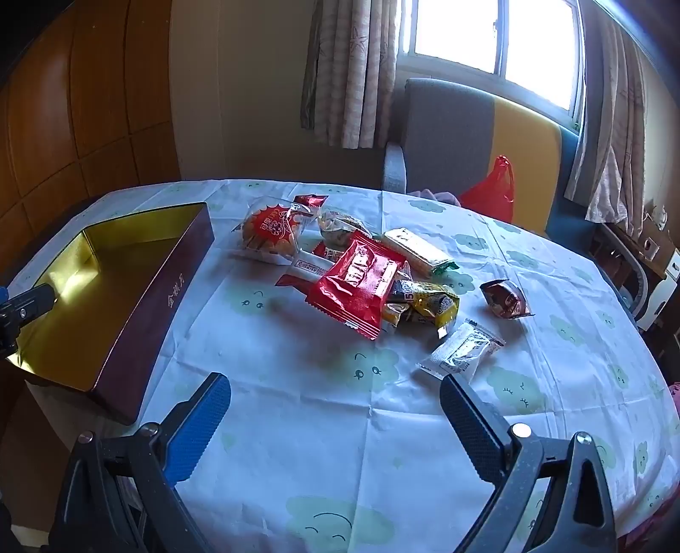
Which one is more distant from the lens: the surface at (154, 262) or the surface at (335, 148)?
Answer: surface at (335, 148)
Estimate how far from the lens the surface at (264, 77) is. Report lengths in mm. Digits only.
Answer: 999
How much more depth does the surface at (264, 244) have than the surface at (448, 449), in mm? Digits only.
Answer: 126
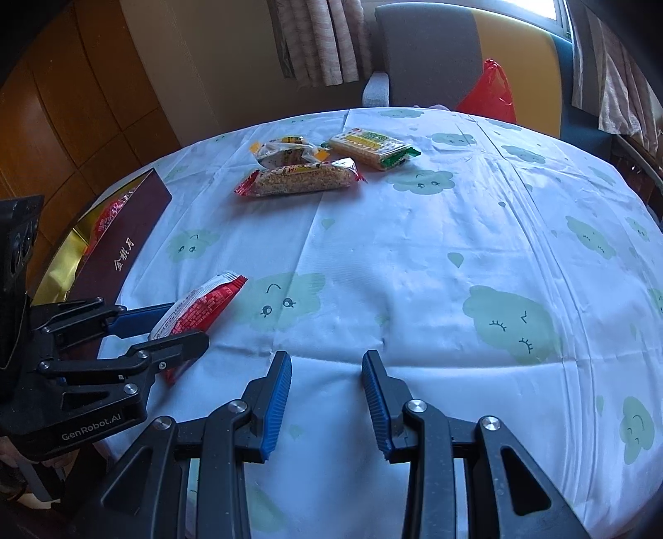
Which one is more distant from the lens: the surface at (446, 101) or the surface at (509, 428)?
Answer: surface at (446, 101)
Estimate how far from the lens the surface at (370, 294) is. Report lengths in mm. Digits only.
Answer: 150
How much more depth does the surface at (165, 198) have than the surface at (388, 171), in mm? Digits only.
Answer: 50
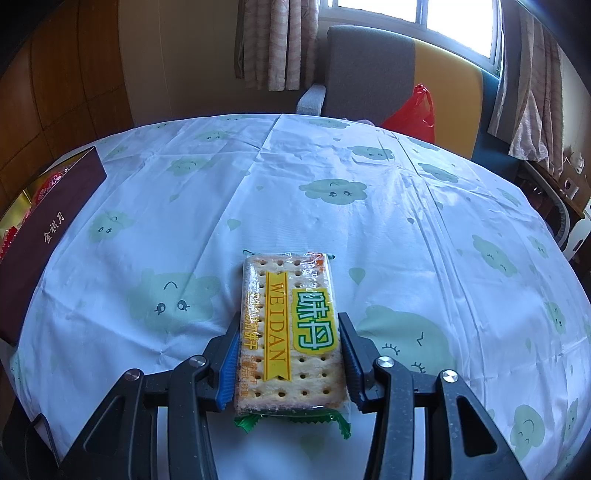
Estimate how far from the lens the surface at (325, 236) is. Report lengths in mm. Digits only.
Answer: 169
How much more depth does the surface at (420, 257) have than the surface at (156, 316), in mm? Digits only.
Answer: 38
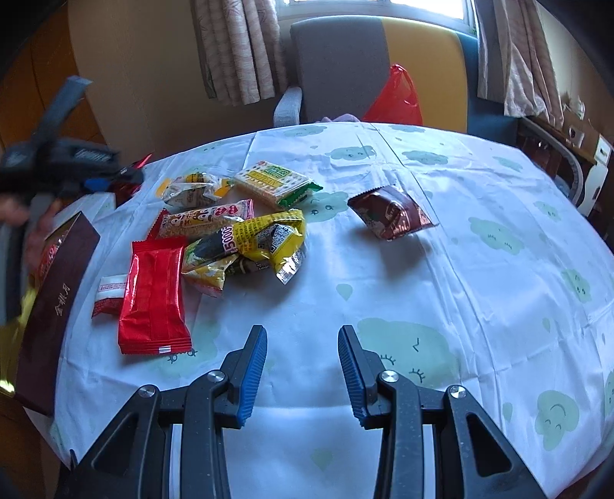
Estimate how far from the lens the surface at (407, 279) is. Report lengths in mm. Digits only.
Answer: 157
